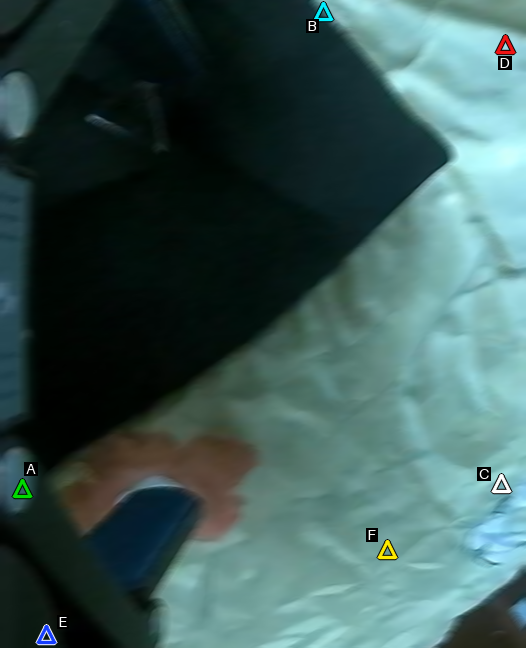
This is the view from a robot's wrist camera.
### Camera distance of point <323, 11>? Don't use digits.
eighteen centimetres

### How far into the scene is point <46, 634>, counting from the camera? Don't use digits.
seven centimetres

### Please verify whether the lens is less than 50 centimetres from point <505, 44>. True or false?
true

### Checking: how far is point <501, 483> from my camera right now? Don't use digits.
forty centimetres

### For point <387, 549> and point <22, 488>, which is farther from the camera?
point <387, 549>

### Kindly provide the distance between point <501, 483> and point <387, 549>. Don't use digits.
nine centimetres

